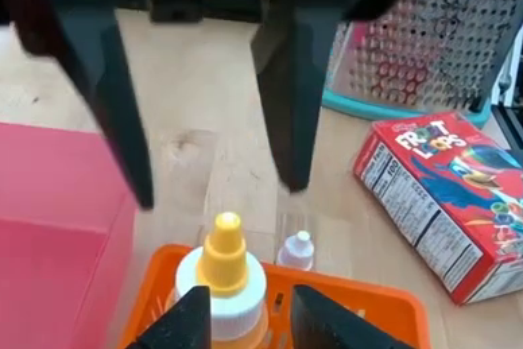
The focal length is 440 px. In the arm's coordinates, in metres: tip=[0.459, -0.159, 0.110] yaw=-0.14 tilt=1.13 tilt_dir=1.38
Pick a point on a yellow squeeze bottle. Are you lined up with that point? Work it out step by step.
Yellow squeeze bottle: at (220, 267)
Where the gripper would land if lowered vertically: (237, 337)
Error right in the picture ≈ -0.006 m
Error up in the picture ≈ 0.011 m
Picture right, in the arm's axes = (cos(yaw), sin(yaw)) = (cos(-0.14), sin(-0.14)) = (0.990, -0.140)
Picture up, in the arm's axes = (-sin(yaw), cos(yaw)) = (0.140, 0.990)
Move = error right · picture right + error up · picture up = -0.006 · (0.990, -0.140) + 0.011 · (0.140, 0.990) = (-0.004, 0.012) m
New position = tip + move = (0.459, -0.159) + (-0.004, 0.012) = (0.455, -0.147) m
Distance to move = √((-0.004)² + 0.012²) = 0.013 m
Lined up (within 0.02 m)? 0.013 < 0.02, so yes
